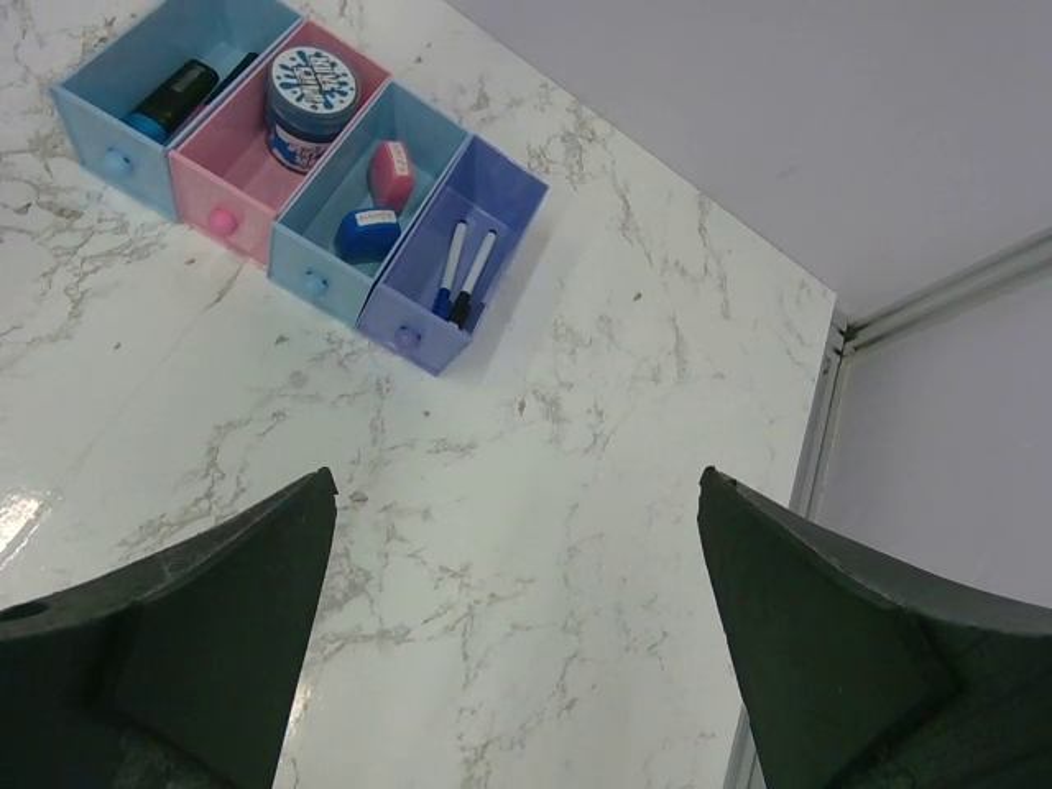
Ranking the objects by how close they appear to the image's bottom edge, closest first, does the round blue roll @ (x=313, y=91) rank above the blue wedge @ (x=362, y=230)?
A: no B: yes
A
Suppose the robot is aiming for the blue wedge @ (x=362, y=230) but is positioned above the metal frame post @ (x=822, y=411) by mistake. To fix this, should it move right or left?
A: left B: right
A
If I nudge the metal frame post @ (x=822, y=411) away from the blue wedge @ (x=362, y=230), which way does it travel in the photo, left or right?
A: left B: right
B
